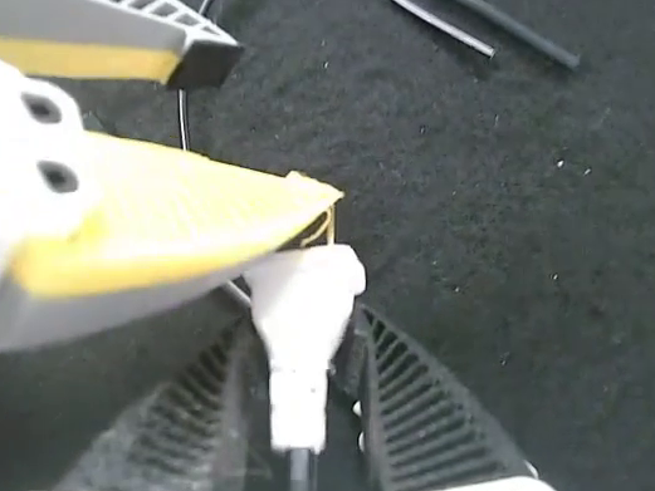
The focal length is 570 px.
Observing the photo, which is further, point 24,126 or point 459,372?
point 459,372

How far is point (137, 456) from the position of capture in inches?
3.32

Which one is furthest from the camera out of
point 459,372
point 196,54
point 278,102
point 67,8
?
point 278,102

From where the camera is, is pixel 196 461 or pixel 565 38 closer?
pixel 196 461

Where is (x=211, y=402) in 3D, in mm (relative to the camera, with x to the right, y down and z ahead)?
(-20, 27, 98)

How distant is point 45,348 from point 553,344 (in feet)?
0.56

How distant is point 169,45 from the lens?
11.9 cm

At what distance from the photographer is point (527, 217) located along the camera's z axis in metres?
0.21

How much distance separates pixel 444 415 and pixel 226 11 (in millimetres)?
186

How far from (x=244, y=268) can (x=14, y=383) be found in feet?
0.42

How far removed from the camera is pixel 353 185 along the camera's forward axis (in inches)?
8.26

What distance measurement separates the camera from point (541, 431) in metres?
0.19

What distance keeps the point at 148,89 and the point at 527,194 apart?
146 mm

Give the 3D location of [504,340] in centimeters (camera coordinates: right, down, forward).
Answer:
(6.2, 3.3, 19.8)

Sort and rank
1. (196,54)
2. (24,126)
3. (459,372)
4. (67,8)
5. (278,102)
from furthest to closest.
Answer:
(278,102) > (459,372) > (196,54) > (67,8) > (24,126)

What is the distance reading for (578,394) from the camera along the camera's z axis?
19.4cm

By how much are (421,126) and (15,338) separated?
0.556ft

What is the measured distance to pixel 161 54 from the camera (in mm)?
119

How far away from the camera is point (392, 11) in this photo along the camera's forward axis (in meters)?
0.23

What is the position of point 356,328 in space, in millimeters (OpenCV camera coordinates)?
(6, 17, 119)

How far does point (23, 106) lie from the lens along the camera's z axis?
0.08 meters

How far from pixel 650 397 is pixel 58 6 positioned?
0.21 meters
